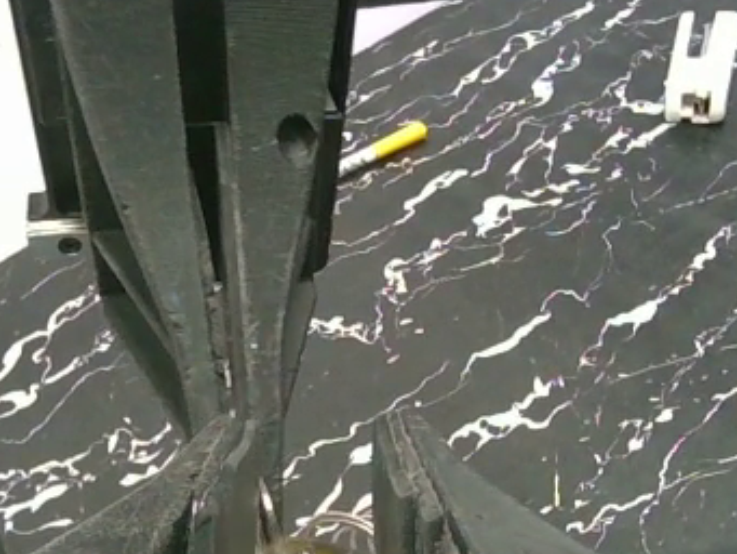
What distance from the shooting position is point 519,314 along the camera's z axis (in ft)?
1.58

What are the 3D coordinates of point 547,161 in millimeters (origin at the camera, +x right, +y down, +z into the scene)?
(119, -76, 577)

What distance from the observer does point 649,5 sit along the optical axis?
693mm

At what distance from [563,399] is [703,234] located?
14.0 cm

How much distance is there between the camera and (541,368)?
17.70 inches

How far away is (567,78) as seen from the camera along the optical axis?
643 mm

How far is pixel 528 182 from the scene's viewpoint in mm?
564

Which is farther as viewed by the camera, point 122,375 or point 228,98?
point 122,375

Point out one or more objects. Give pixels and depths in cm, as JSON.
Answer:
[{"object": "yellow-tipped stick", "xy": [377, 150], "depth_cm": 61.8}, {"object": "white clip", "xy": [701, 66], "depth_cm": 56.5}]

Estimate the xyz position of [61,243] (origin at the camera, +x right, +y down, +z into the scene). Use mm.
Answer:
(-76, -8, 209)

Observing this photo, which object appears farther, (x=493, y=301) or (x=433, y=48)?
(x=433, y=48)

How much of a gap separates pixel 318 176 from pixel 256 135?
41mm

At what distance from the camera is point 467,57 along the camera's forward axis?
69.8 cm

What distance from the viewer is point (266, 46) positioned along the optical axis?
0.523ft

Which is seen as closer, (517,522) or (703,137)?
(517,522)

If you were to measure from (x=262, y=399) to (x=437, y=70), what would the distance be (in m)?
0.57

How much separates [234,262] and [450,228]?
39.5 centimetres

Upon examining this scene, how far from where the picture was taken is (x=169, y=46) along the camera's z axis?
0.508 feet
